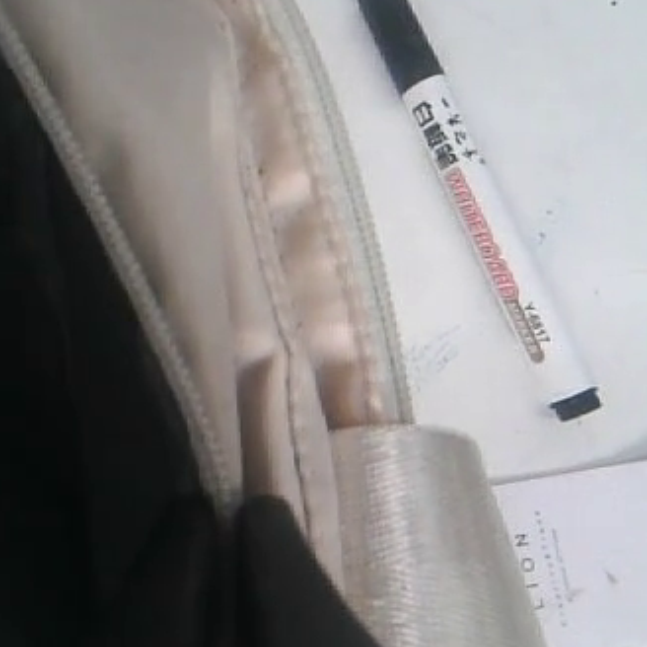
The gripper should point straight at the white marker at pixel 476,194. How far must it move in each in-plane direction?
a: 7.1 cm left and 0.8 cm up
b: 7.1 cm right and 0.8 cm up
b
